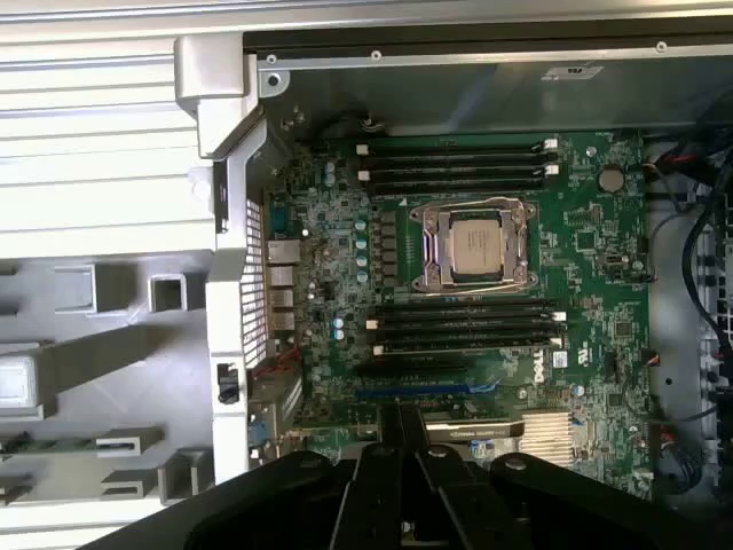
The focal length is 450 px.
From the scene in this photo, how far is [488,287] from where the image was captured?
0.363m

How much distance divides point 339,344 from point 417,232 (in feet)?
0.363

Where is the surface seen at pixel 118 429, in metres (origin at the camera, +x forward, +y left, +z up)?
(0.379, 0.210, -0.126)

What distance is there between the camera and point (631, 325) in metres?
0.363

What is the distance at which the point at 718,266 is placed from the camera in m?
0.347

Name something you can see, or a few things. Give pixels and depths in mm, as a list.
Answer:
- green motherboard [597,229]: 363 mm

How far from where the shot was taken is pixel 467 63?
0.710ft

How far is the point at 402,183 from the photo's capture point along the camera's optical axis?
1.192 ft

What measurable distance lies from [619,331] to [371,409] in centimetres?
21.2

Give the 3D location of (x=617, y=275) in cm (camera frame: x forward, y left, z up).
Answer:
(36.0, -20.3, 0.4)

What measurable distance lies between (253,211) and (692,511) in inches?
16.67

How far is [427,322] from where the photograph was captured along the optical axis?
363 mm

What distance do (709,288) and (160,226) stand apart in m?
0.453

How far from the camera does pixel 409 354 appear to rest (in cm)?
36.5

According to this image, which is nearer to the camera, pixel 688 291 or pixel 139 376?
pixel 688 291

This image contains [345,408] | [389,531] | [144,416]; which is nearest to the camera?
[389,531]

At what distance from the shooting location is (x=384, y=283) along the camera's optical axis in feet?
1.197

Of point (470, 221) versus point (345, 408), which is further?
point (470, 221)
